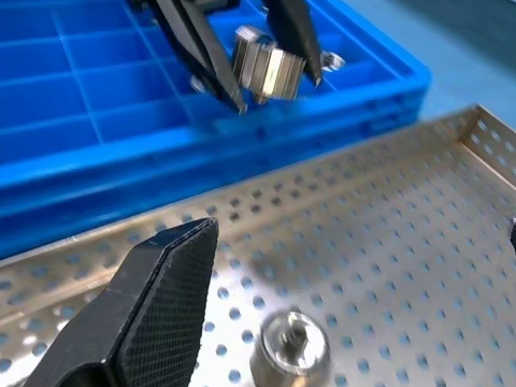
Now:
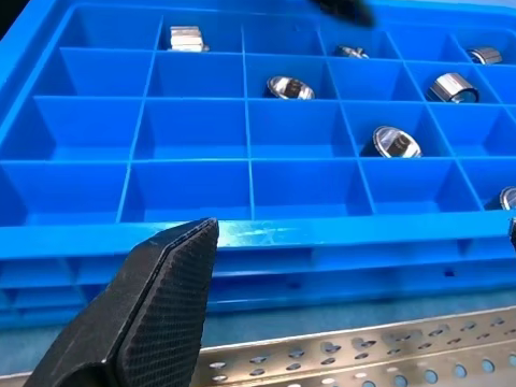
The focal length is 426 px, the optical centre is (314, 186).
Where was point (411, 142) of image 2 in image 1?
hidden
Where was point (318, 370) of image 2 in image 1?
hidden
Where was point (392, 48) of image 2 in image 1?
hidden
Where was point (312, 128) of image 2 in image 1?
[139, 86]
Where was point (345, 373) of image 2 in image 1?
hidden
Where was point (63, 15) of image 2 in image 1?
out of view
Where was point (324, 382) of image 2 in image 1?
hidden
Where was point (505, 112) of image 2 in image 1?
hidden
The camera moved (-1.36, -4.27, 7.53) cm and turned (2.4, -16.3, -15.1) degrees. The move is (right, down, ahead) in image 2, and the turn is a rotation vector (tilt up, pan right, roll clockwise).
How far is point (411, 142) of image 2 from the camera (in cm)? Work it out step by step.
In image 1: hidden, so can't triangulate
Estimated depth ≈ 23.6 cm
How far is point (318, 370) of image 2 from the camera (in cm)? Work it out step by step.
In image 1: hidden, so can't triangulate
Estimated depth ≈ 17.5 cm
